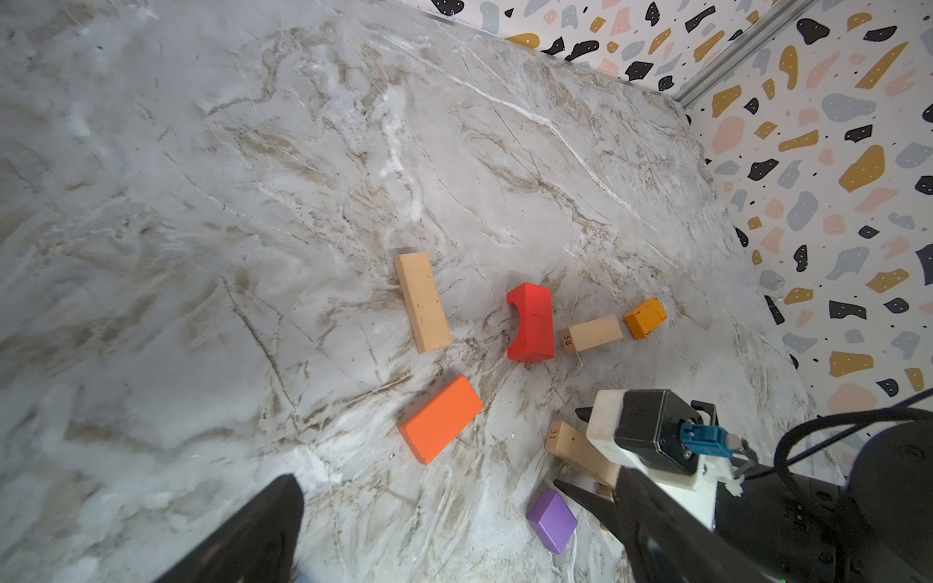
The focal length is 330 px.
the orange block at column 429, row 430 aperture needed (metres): 0.031
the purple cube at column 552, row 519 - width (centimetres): 3.3
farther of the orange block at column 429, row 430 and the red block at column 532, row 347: red block
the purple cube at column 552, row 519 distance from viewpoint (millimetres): 256
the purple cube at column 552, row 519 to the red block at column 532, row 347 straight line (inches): 4.9
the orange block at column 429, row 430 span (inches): 2.4
